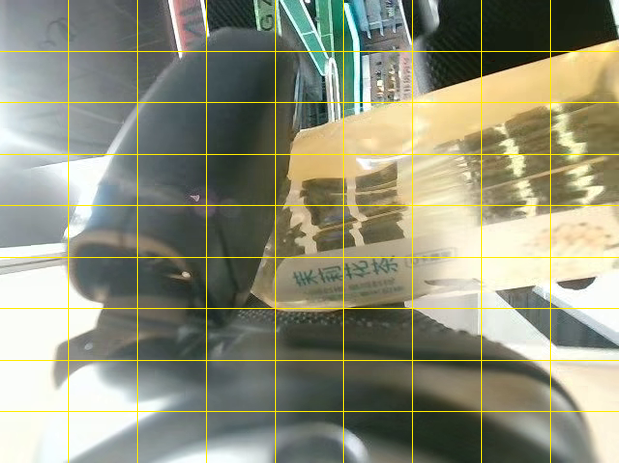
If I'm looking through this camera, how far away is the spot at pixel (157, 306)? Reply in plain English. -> In this image, the depth of the spot at pixel (157, 306) is roughly 5.7 centimeters.
